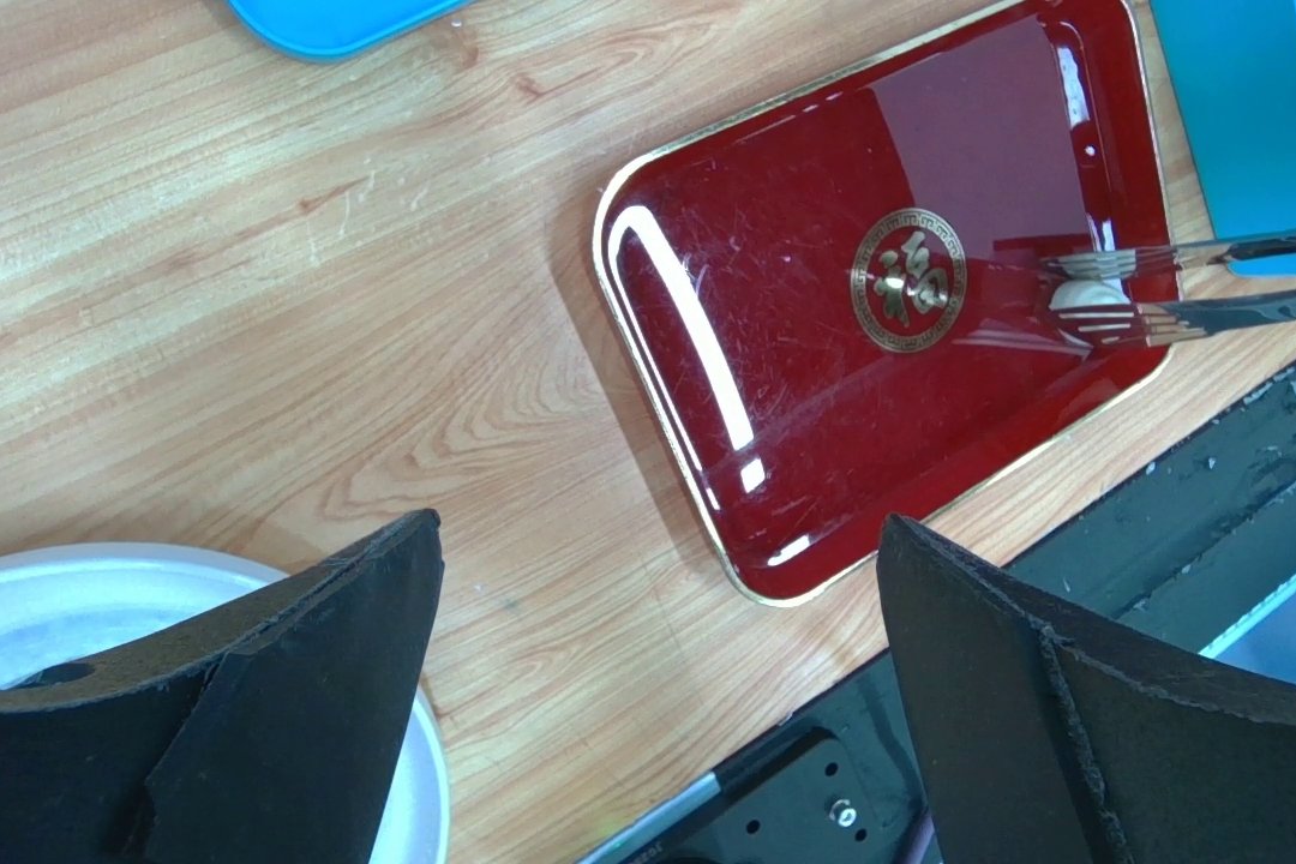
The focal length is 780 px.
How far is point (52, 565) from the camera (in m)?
0.198
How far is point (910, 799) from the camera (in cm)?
34.6
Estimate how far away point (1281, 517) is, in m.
0.418
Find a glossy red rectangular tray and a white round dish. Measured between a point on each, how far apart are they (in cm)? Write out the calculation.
Glossy red rectangular tray: pixel (825, 238), depth ≈ 28.6 cm
White round dish: pixel (41, 607), depth ≈ 20.6 cm
Offset across the image ≈ 25.5 cm
Depth offset = 28.6 - 20.6 = 8.0 cm
Total distance = √(offset across the image² + depth offset²) = √(25.5² + 8.0²) = 26.7 cm
